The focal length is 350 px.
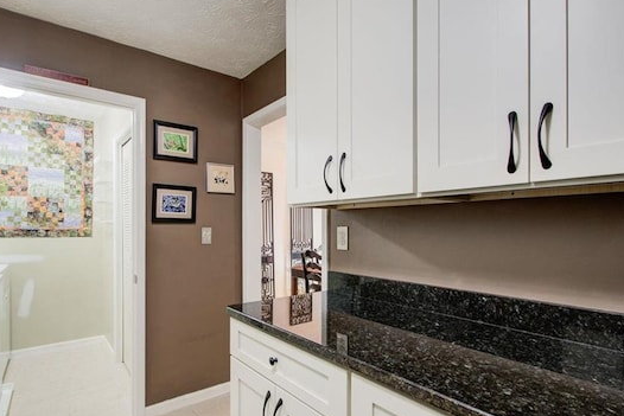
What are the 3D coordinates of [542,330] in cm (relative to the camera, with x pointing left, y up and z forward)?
(-71, -38, 111)

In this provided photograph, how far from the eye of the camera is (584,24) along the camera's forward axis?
841 millimetres

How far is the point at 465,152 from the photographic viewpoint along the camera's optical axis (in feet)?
3.35

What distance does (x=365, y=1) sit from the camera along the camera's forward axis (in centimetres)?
130

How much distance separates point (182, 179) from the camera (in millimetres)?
2354

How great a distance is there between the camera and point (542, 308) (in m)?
1.12

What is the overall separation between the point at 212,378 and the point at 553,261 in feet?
7.33

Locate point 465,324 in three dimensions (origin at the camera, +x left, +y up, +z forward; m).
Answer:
(-0.53, -0.41, 1.24)

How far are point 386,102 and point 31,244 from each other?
358 cm

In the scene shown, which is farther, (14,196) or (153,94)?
(14,196)

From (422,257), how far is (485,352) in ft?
1.69

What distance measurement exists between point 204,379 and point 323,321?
5.31 ft

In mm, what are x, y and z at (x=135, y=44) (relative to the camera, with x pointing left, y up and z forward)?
(1101, 1016, 2157)

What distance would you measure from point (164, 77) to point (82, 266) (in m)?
2.30

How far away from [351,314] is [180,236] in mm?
1462

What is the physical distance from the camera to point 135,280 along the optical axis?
213 cm

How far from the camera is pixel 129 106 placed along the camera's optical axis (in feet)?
7.07

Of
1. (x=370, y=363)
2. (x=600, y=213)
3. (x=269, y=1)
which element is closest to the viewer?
(x=370, y=363)

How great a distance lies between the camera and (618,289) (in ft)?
3.31

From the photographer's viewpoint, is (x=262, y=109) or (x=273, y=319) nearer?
(x=273, y=319)

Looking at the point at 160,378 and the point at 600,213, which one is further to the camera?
the point at 160,378

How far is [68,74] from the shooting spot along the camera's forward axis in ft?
6.35

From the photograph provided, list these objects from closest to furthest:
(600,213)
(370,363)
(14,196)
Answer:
(370,363), (600,213), (14,196)
